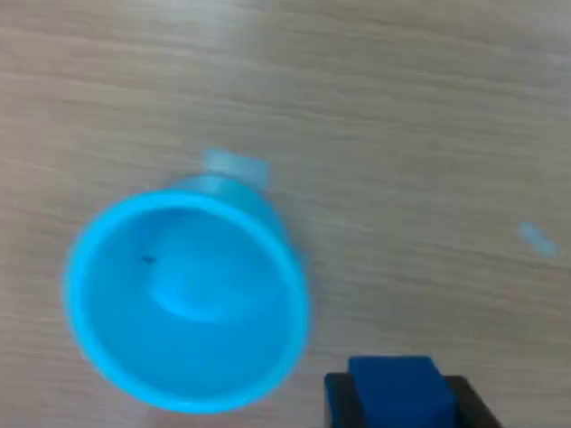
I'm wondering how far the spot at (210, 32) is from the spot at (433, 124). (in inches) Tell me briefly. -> The straight-line distance between the spot at (433, 124) and the spot at (210, 32) is 4.7 in.
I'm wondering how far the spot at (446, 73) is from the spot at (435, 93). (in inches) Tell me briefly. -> The straight-line distance between the spot at (435, 93) and the spot at (446, 73) is 0.4 in.
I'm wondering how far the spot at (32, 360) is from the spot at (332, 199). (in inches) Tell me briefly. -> The straight-line distance between the spot at (332, 199) and the spot at (32, 360) is 7.8 in.
